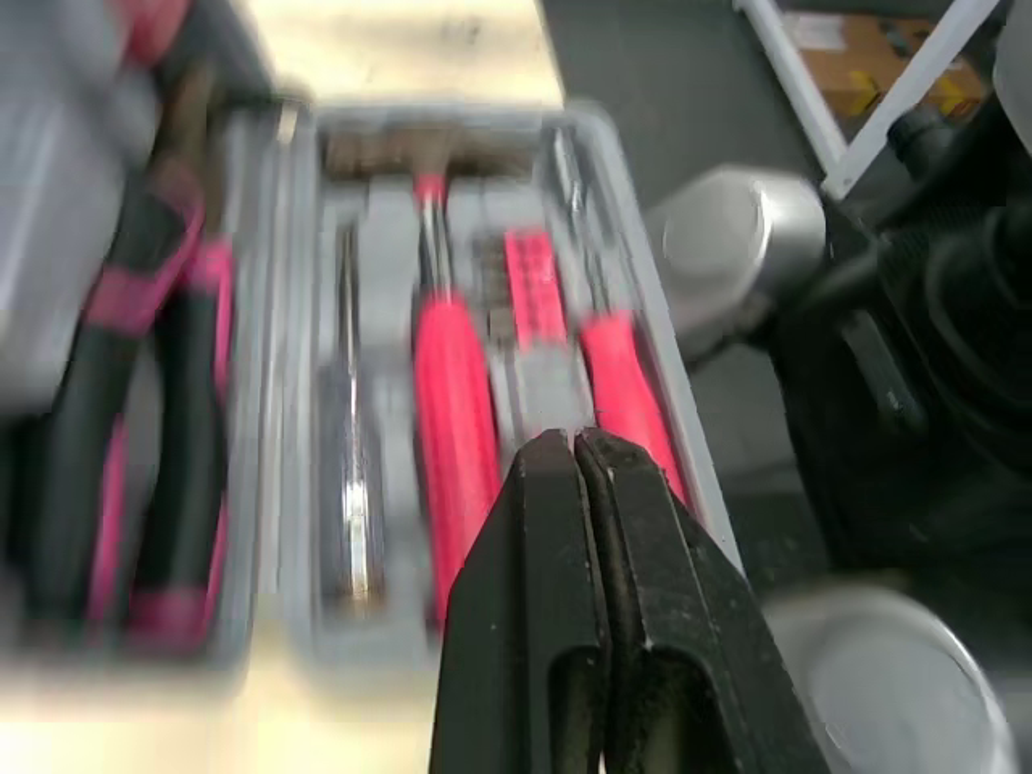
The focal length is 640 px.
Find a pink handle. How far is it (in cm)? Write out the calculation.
Pixel: (453, 391)
Edge pixels: (423, 462), (497, 455)
Size in pixels = √((497 - 423)² + (462 - 455)²) = 74 px
Physical size ≈ 2.0 cm
Depth = focal length · physical size / size in pixels = 640 · 2.0 / 74 = 17.3 cm
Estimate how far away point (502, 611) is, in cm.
6.1
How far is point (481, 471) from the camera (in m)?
0.173
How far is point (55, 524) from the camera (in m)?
0.111
